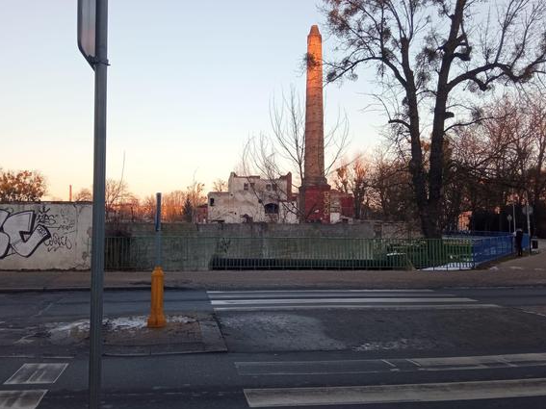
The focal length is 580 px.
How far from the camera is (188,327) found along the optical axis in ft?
31.6

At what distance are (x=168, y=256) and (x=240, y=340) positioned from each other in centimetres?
1287

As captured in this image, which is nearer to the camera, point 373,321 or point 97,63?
point 97,63

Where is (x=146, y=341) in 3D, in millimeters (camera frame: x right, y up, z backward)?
(-1897, -2056, -8654)

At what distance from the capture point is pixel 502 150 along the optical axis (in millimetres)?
27663

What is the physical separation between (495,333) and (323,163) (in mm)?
28941

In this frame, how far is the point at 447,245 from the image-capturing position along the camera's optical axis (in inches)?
910

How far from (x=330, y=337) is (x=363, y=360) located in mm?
1417

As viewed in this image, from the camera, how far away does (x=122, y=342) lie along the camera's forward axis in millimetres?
8581

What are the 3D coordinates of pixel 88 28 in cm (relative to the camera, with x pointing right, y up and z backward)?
(-95, 90, -291)

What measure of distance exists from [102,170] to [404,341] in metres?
7.42

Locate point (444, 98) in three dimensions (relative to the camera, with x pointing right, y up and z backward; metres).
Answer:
(8.01, 4.96, -27.12)

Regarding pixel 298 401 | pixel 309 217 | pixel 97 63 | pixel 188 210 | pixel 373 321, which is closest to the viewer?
pixel 97 63

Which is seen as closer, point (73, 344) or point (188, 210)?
point (73, 344)

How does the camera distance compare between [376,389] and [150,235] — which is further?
[150,235]

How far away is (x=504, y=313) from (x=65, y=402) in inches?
354

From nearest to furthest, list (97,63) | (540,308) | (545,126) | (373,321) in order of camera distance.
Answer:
1. (97,63)
2. (373,321)
3. (540,308)
4. (545,126)

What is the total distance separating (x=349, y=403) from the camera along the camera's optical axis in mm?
5985

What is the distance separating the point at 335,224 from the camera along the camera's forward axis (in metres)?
32.5

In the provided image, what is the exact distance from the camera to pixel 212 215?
79700 millimetres

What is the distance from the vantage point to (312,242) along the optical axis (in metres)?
22.5

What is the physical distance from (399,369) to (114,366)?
3680mm

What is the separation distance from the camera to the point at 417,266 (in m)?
22.7
